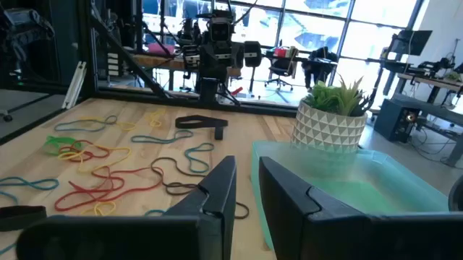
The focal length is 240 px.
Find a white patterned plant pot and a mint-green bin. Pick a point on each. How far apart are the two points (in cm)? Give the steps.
White patterned plant pot: pixel (327, 131), depth: about 42.9 cm
Mint-green bin: pixel (362, 177), depth: about 45.2 cm
Difference in the image plane: about 11.9 cm
Depth difference = 45.2 - 42.9 = 2.3 cm
Straight-line distance = sqrt(difference in the image plane^2 + depth difference^2) = sqrt(11.9^2 + 2.3^2) = 12.1 cm
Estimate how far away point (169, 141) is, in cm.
51.6
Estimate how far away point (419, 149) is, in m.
3.037
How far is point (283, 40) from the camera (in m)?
4.539
